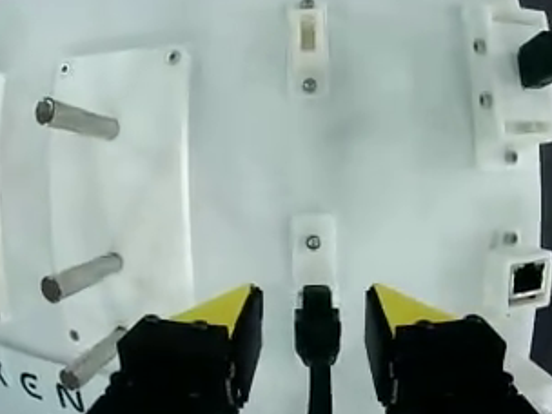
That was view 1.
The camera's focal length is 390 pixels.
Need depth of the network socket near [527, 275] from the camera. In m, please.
0.116

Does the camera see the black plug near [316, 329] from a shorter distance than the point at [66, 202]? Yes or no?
Yes

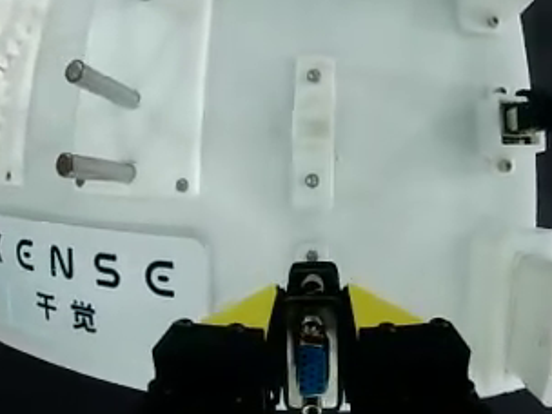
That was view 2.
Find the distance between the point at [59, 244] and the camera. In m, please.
0.162

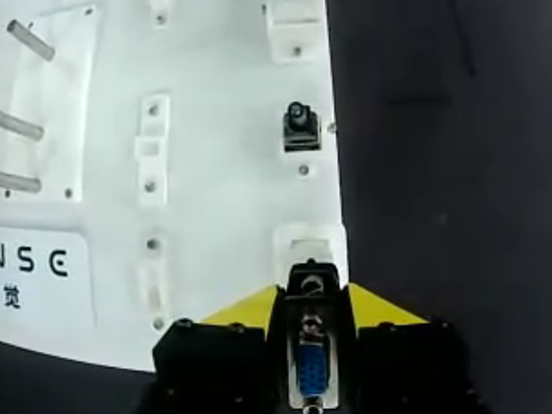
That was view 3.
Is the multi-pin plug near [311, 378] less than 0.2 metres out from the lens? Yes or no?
Yes

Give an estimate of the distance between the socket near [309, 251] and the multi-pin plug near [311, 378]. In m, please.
0.061

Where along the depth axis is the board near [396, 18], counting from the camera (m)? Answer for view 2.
0.139

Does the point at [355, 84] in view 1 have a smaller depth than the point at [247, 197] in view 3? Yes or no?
Yes

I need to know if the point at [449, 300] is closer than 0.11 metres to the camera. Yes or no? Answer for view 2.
No

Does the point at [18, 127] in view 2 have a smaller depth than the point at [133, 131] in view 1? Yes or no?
No

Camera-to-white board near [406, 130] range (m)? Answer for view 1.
0.132

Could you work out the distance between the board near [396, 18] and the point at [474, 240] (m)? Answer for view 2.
0.097

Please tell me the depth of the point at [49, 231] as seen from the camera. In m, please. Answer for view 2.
0.163

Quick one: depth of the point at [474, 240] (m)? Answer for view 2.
0.139

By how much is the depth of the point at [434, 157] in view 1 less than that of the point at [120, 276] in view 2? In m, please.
0.025

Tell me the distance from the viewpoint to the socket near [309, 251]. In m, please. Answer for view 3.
0.152

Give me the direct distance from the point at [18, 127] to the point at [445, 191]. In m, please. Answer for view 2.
0.203

